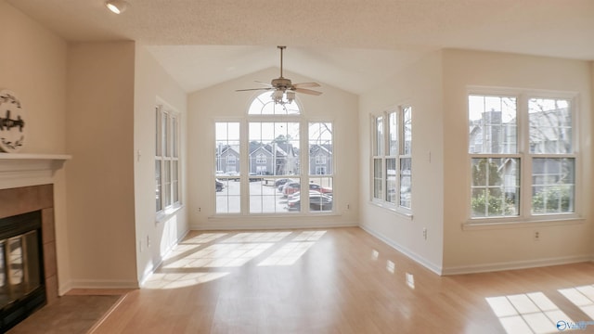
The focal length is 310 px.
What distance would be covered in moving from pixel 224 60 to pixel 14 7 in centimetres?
255

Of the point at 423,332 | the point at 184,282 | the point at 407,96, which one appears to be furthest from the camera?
the point at 407,96

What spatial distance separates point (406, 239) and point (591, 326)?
210 cm

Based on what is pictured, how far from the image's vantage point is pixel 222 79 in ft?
19.1

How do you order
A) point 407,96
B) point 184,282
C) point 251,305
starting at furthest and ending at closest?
point 407,96 → point 184,282 → point 251,305

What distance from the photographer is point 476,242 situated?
12.2 ft

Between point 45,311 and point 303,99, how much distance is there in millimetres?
4937

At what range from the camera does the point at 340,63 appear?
4.93 meters

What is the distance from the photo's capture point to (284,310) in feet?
9.18

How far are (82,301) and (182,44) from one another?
2.77 m

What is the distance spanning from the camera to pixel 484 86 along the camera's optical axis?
12.2 ft

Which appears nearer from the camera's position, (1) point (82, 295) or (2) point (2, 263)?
(2) point (2, 263)

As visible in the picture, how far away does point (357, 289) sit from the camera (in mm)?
3234

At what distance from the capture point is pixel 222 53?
175 inches

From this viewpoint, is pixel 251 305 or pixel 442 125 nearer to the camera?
pixel 251 305

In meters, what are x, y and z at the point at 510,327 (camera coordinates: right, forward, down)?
(1.70, 2.49, 1.28)

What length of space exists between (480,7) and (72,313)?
4.37 meters

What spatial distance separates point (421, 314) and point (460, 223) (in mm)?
1400

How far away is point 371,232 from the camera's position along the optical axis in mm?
5672

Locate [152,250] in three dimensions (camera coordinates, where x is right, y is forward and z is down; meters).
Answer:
(-1.74, 3.79, 1.02)

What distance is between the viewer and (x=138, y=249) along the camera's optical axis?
11.0ft

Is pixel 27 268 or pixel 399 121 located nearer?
pixel 27 268

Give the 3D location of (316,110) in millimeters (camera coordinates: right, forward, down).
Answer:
(398, 6258, -1120)
